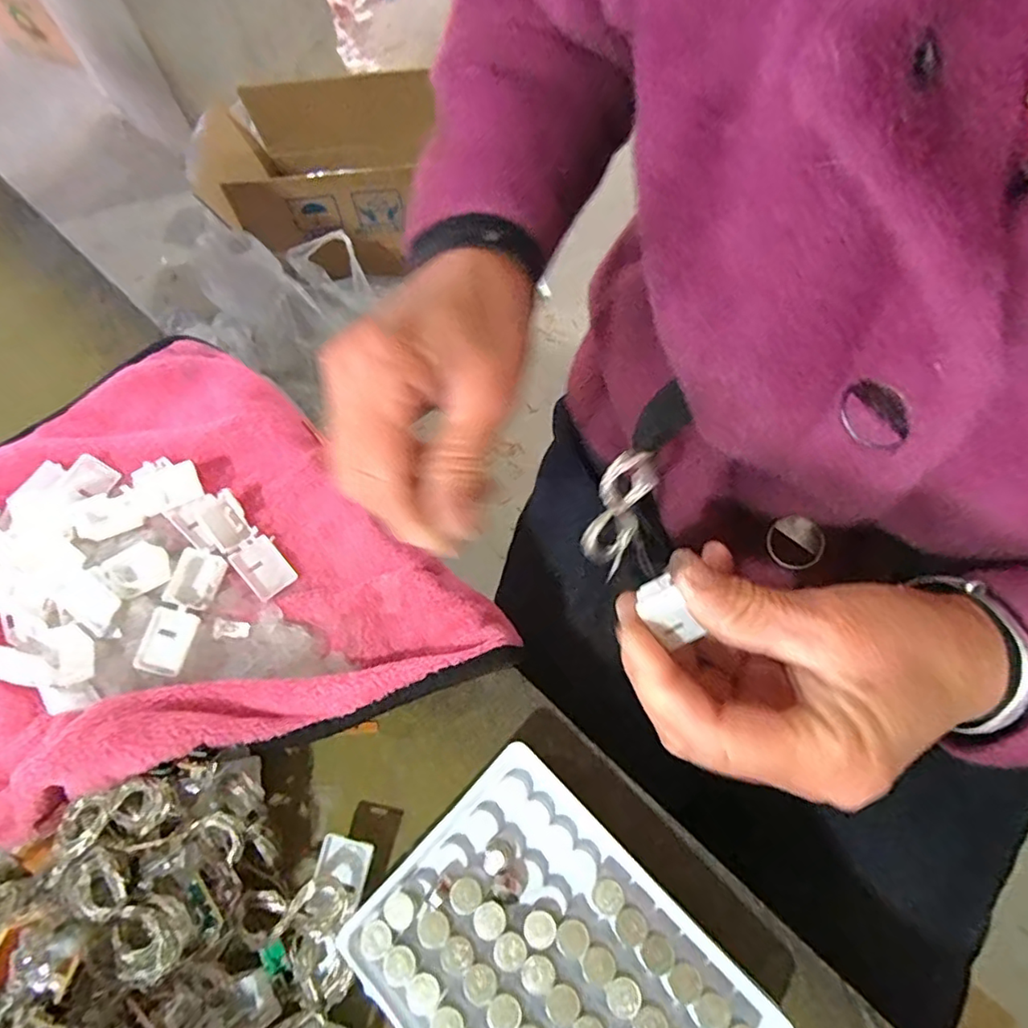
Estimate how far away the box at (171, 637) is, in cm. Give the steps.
Edges: (180, 608), (152, 675)
True size ≈ 3.2 cm
Size in the image = √((180 − 152)² + (675 − 608)²) = 73 px
Focal length ≈ 580 px
Depth = focal length × true size / size in the image = 580 × 3.2 / 73 = 25.4 cm
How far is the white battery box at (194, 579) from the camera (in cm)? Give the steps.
Edges: (207, 551), (181, 608)
True size ≈ 2.9 cm
Size in the image = √((207 − 181)² + (608 − 551)²) = 63 px
Depth = focal length × true size / size in the image = 580 × 2.9 / 63 = 26.7 cm
